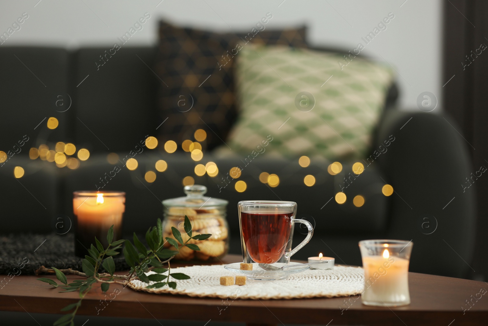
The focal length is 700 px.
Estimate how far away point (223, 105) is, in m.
2.12
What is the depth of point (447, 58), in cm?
248.5
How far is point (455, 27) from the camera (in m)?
2.44
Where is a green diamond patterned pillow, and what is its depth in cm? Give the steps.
Position in the image: (307, 103)
Edge pixels: (238, 101), (383, 103)
Size in pixels = √((383 − 238)² + (103 − 101)²) = 145 px
Actual size ≈ 39.6 cm
Depth = focal length × actual size / size in pixels = 700 × 39.6 / 145 = 191.2 cm
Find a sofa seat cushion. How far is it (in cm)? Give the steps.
Position in the image: (224, 189)
Edge pixels: (66, 177), (388, 199)
Size in pixels = √((388 − 66)² + (199 − 177)²) = 323 px
Actual size ≈ 77.9 cm
Depth = focal length × actual size / size in pixels = 700 × 77.9 / 323 = 168.8 cm
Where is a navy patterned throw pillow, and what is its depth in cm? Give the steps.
Position in the image: (204, 78)
Edge pixels: (159, 140), (269, 13)
Size in pixels = √((269 − 159)² + (140 − 13)²) = 168 px
Actual size ≈ 50.7 cm
Depth = focal length × actual size / size in pixels = 700 × 50.7 / 168 = 211.2 cm
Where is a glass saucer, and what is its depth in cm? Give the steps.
Position in the image: (265, 273)
Edge pixels: (223, 267), (308, 268)
Size in pixels = √((308 − 223)² + (268 − 267)²) = 85 px
Actual size ≈ 12.9 cm
Depth = focal length × actual size / size in pixels = 700 × 12.9 / 85 = 106.2 cm
